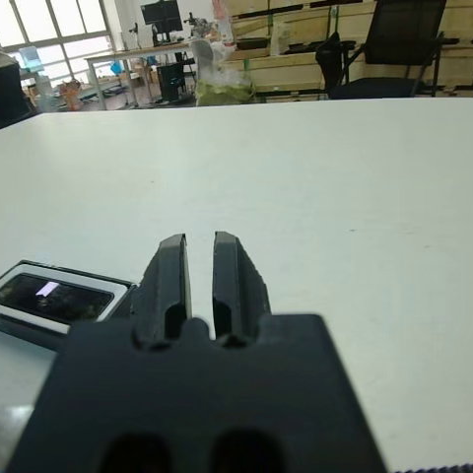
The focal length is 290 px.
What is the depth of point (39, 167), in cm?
48.9
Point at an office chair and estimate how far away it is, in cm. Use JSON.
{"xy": [399, 44], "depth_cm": 186.5}
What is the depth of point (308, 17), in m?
2.372
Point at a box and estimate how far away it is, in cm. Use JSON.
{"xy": [27, 318], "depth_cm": 17.8}
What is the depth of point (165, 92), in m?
3.873
